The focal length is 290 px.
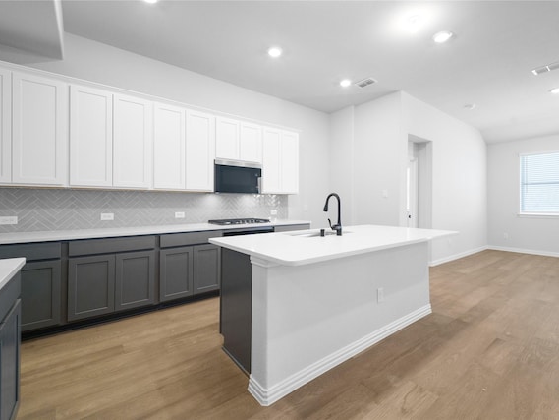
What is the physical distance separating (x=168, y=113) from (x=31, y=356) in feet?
8.41

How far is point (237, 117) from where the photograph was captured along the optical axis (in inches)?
155

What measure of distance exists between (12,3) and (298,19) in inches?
88.0

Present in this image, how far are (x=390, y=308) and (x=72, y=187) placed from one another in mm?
3204

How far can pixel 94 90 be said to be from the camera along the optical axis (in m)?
2.94

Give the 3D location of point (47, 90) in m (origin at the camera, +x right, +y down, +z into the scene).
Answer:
(-2.11, -1.09, 2.71)

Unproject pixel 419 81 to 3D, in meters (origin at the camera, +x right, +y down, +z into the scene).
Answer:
(1.97, -1.81, 3.95)

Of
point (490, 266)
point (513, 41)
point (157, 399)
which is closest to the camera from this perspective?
point (157, 399)

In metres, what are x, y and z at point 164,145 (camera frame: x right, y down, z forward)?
(-1.32, -0.75, 3.36)

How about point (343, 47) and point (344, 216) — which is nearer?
point (343, 47)

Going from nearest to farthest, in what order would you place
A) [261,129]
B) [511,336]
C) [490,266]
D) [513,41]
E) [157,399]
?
[157,399]
[511,336]
[513,41]
[261,129]
[490,266]

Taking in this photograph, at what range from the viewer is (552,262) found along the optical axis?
5.35 metres

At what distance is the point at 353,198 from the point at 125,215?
3.50 metres

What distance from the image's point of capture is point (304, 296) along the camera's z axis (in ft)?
6.27

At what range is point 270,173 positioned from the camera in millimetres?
4318

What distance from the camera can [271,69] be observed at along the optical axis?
372cm

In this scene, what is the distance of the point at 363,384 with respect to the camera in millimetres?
1854

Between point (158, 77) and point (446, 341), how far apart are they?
4171mm

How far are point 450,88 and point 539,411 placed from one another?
13.4ft

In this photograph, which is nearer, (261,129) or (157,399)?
(157,399)

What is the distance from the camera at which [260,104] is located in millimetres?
4521

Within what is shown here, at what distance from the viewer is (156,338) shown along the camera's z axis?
2.52 metres
